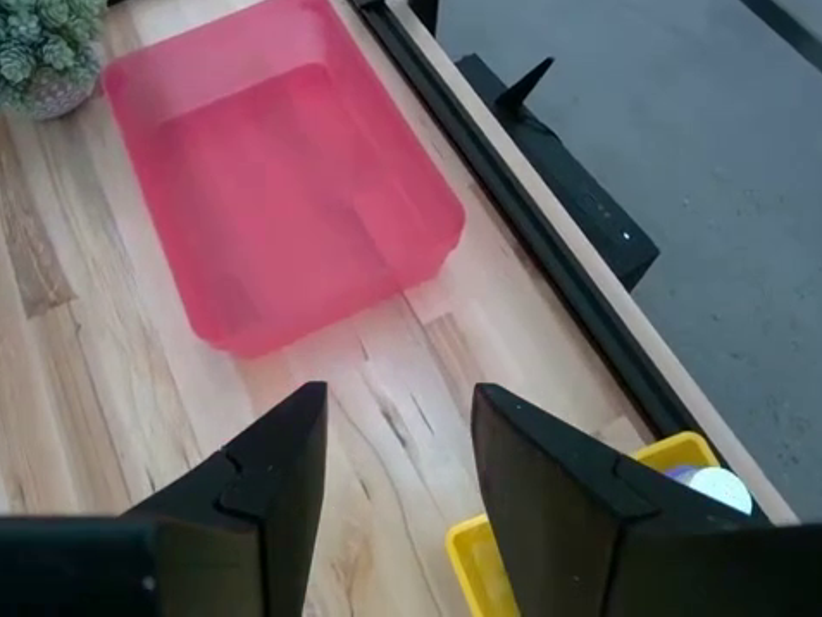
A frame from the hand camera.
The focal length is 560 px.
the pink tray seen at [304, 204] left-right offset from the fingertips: left by 4.8 cm
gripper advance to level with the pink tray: 35.3 cm
